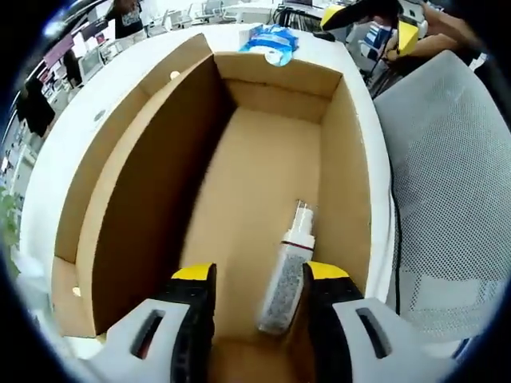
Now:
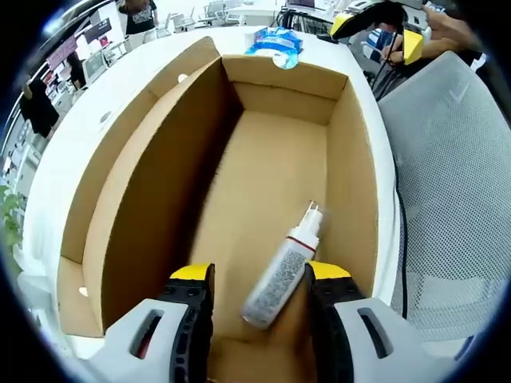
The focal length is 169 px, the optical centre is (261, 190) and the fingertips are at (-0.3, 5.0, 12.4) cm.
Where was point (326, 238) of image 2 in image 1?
[319, 239]
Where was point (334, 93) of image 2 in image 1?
[328, 91]
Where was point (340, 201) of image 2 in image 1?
[332, 201]
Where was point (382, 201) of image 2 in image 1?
[376, 201]
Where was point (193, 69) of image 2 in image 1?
[185, 67]
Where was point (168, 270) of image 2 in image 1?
[161, 269]
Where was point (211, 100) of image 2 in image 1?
[203, 97]
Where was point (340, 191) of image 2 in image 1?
[332, 191]
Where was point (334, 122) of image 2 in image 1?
[327, 121]
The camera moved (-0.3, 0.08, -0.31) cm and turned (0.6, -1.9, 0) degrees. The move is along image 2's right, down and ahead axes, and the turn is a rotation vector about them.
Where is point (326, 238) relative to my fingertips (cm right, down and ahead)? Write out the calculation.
Match in image 1: (319, 239)
Lens distortion: small
Without the rotation = (319, 239) rotated by (-0.6, 1.9, 0) degrees = (326, 242)
Parallax in y = 242 - 238 = 4 px, too small to triangulate
Estimated depth ≈ 15.1 cm
Right of the camera ≈ 6.3 cm
Down from the camera ≈ 4.7 cm
From the fingertips = (right, down, depth) - fingertips = (6.3, 4.7, 15.1) - (-0.3, 5.0, 12.4) = (6.6, -0.3, 2.7) cm
If I closed now, would that point be between the fingertips? no
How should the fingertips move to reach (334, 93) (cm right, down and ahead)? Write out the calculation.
Match in image 1: (328, 91)
Lens distortion: too large to triangulate
Estimated depth ≈ 16.7 cm
Right of the camera ≈ 9.0 cm
Down from the camera ≈ -11.8 cm
From the fingertips = (right, down, depth) - fingertips = (9.0, -11.8, 16.7) - (-0.3, 5.0, 12.4) = (9.3, -16.8, 4.3) cm
If I closed now, would that point be between the fingertips? no
